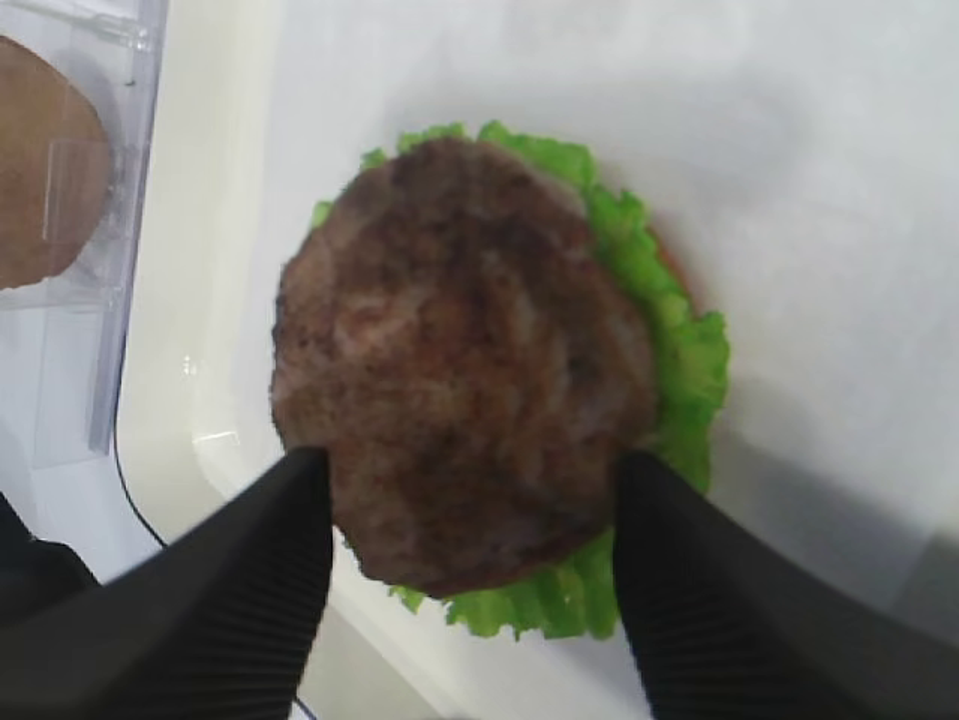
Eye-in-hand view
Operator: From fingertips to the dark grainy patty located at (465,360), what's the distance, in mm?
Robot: 23 millimetres
